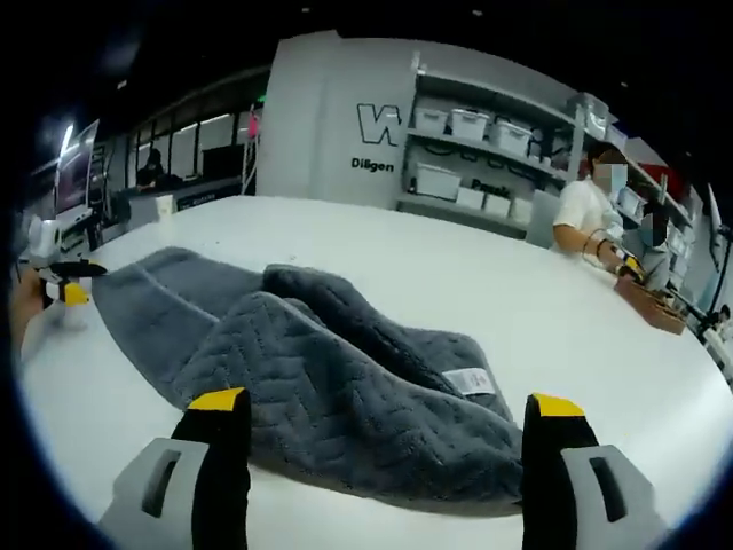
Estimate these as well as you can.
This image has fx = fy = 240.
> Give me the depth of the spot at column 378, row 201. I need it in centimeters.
~253.0 cm
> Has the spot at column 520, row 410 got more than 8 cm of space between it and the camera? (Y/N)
Y
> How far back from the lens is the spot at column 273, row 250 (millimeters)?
~430 mm
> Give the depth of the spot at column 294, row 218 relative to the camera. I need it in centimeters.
~65.8 cm
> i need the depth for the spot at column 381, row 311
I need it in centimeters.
~30.0 cm
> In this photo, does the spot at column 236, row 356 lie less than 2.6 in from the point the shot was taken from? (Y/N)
N
